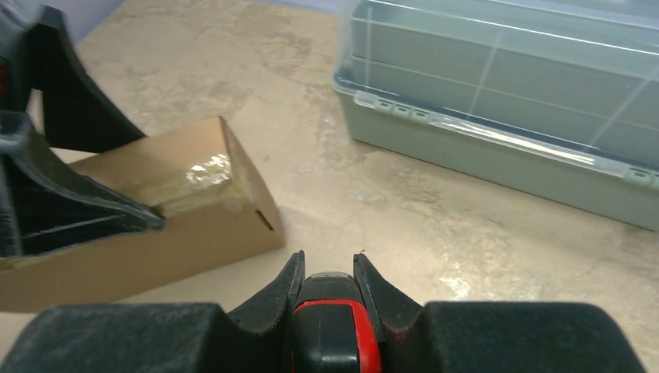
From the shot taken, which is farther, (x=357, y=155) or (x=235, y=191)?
(x=357, y=155)

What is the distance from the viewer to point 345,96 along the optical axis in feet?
1.251

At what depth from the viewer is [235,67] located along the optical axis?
570mm

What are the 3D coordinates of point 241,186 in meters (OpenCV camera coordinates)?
(-0.070, -0.004, 0.252)

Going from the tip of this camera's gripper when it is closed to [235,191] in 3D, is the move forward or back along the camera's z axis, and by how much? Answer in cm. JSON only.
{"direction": "forward", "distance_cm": 10.4}

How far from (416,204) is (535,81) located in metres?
0.189

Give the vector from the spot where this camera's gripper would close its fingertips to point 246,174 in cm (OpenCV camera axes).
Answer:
(-6.9, -3.9, 12.1)

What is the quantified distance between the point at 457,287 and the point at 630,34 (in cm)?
26.7

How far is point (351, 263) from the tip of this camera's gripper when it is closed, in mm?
249

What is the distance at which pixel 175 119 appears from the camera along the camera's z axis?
52.2 cm

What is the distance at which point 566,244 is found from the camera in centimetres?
38.4

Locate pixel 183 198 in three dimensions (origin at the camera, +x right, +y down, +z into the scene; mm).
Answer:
(-108, 5, 237)

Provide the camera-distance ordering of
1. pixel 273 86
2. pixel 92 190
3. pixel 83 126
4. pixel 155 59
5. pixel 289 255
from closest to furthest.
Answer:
pixel 92 190 < pixel 83 126 < pixel 289 255 < pixel 273 86 < pixel 155 59

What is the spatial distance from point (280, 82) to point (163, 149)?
13.06 inches

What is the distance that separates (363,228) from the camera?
1.352 feet

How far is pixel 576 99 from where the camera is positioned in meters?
0.281

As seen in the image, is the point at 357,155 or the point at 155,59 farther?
the point at 155,59

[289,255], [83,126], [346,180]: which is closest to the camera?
[83,126]

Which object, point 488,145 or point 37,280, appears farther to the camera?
point 488,145

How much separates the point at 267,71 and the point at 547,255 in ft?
1.578

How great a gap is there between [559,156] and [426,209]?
6.01 inches

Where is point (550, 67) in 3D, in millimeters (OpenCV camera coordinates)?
(174, -100, 270)

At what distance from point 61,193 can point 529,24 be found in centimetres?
33.2

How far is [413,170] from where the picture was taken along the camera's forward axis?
0.446 metres

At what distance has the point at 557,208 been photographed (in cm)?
40.5

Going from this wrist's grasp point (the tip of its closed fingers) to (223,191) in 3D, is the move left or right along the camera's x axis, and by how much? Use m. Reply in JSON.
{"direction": "left", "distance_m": 0.080}

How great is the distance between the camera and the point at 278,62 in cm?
56.8
